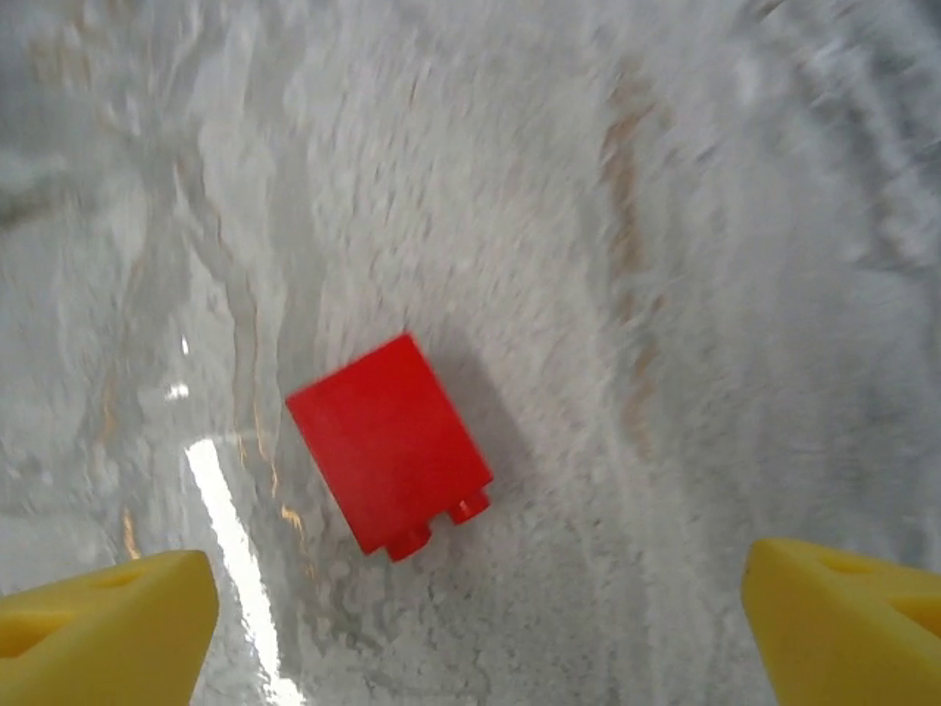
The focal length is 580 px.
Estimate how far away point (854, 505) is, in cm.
15.4
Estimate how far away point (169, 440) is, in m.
0.153
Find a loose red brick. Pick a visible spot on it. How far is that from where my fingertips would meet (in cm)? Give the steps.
Where the fingertips would meet: at (479, 571), depth ≈ 9.3 cm
Loose red brick: at (390, 441), depth ≈ 12.4 cm
Forward = object depth - fingertip depth = 12.4 - 9.3 = 3.1 cm
Right of the fingertips ≈ -1.9 cm
Down from the fingertips ≈ -1.6 cm
Total distance = √(forward² + right² + down²) = √(3.1² + (-1.9)² + (-1.6)²) = 4.0 cm
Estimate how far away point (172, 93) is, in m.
0.176
